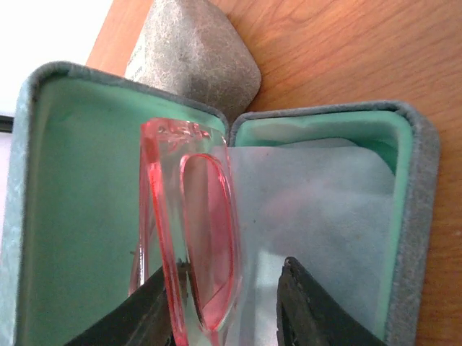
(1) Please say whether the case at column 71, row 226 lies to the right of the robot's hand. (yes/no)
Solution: no
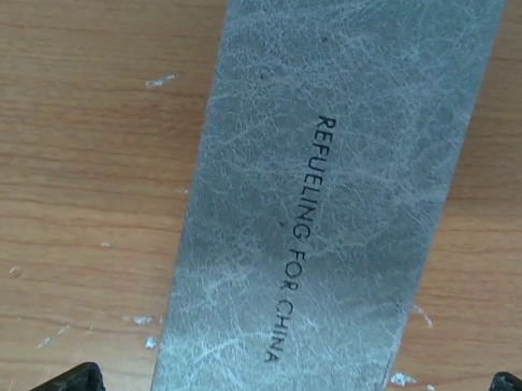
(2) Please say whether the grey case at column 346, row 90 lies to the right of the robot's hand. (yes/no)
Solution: yes
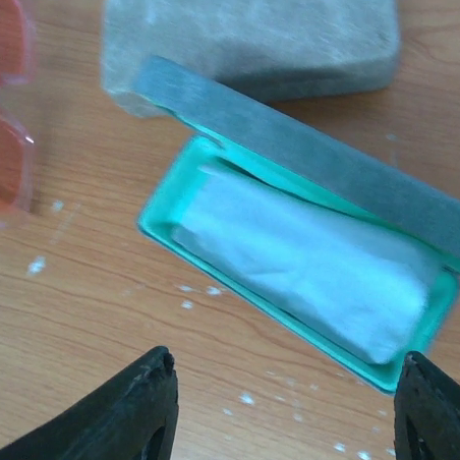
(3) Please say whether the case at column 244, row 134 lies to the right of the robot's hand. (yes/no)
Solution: no
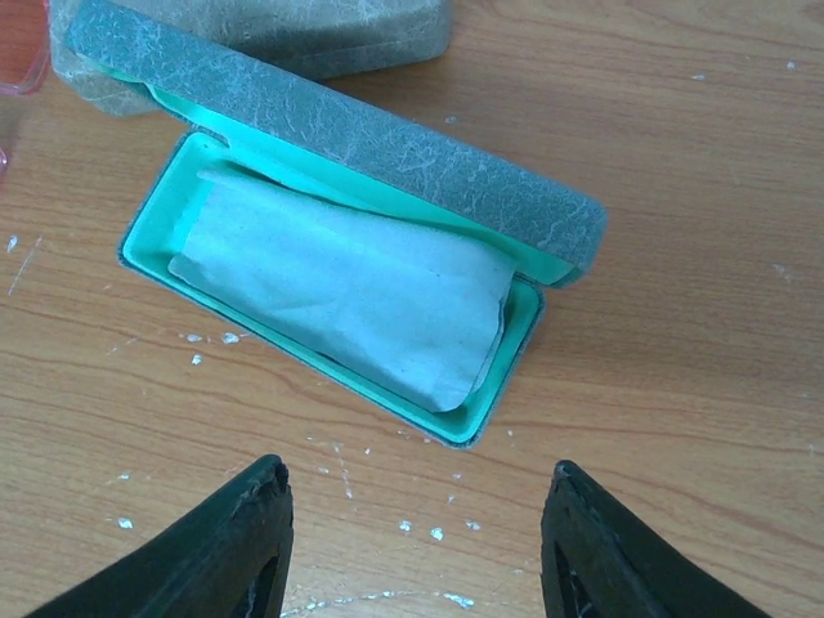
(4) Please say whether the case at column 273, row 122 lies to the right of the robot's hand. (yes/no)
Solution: no
